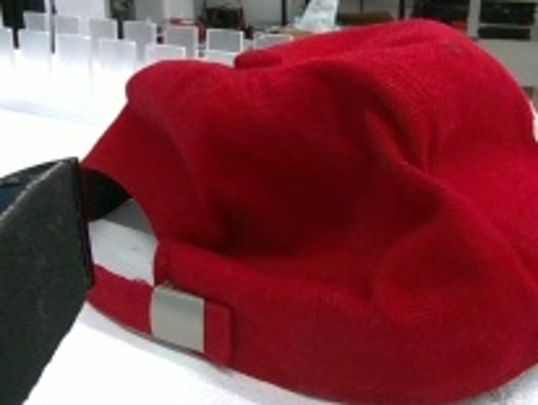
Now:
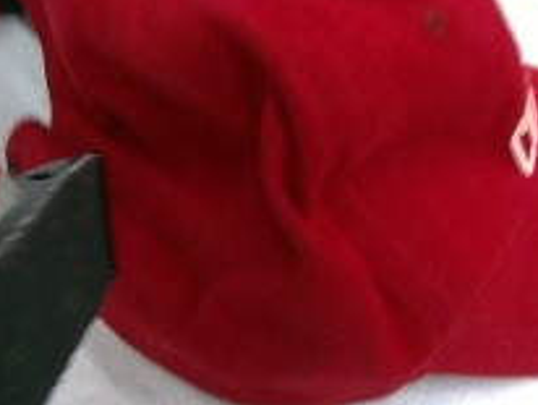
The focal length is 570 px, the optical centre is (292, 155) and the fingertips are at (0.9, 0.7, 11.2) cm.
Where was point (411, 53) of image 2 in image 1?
[446, 60]
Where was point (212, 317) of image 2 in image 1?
[387, 292]
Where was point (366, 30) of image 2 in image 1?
[413, 52]
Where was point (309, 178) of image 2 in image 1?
[419, 147]
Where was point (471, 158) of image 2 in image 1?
[513, 152]
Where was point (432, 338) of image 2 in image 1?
out of view
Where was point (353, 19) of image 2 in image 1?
[402, 50]
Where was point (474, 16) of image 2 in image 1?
[471, 46]
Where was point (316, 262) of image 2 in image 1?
[454, 202]
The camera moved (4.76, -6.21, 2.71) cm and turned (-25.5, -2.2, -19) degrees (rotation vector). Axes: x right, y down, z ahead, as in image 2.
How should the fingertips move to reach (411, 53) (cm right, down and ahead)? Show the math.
Match in image 1: (446, 60)
Lens distortion: small
Corrected for the turn = (446, 60) rotated by (25.5, 2.2, 19) degrees = (573, -164)
Parallax in y = -164 - 53 = -217 px
Pixels from centre = -164 - 155 = -319 px
Depth = (focal length · move down - pixels from centre · move ahead) / parallax = (570 · (-6.21) - (-319) · 2.71) / (-217) = (-3539.7 - (-864.49)) / (-217) = -2675.21 / (-217) = 12.3 cm
Right of the camera = (x - centre x) · depth / focal length = (411 - 292) · 12.3 / 570 = 2.6 cm
Down from the camera = (y - centre y) · depth / focal length = (53 - 155) · 12.3 / 570 = -2.2 cm
From the fingertips = (right, down, depth) - fingertips = (2.6, -2.2, 12.3) - (0.9, 0.7, 11.2) = (1.7, -2.9, 1.1) cm
Between the fingers? no
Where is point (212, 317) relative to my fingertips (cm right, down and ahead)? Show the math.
Match in image 1: (387, 292)
Lens distortion: small
Corrected for the turn = (387, 292) rotated by (25.5, 2.2, 19) degrees = (400, 66)
Parallax in y = 66 - 317 = -251 px
Pixels from centre = 66 - 155 = -89 px
Depth = (focal length · move down - pixels from centre · move ahead) / parallax = (570 · (-6.21) - (-89) · 2.71) / (-251) = (-3539.7 - (-241.19)) / (-251) = -3298.51 / (-251) = 13.1 cm
Right of the camera = (x - centre x) · depth / focal length = (212 - 292) · 13.1 / 570 = -1.8 cm
Down from the camera = (y - centre y) · depth / focal length = (317 - 155) · 13.1 / 570 = 3.7 cm
From the fingertips = (right, down, depth) - fingertips = (-1.8, 3.7, 13.1) - (0.9, 0.7, 11.2) = (-2.7, 3.0, 1.9) cm
Between the fingers? no
